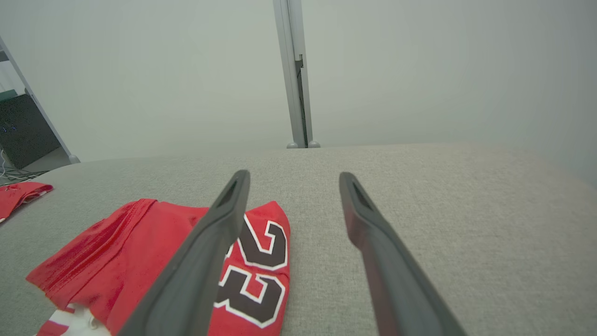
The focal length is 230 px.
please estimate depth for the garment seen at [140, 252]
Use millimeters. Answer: 197mm
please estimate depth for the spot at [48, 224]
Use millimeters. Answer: 312mm
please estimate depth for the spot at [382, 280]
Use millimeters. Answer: 64mm
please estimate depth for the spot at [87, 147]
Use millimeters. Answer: 906mm
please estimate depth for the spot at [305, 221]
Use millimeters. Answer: 257mm
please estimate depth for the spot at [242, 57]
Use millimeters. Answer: 628mm
